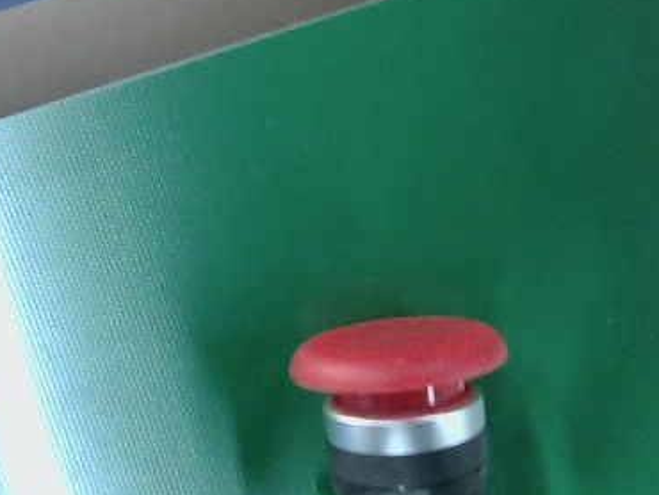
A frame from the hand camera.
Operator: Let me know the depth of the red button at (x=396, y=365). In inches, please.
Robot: About 5.8 inches
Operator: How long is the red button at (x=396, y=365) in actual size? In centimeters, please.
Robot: About 3.9 centimeters
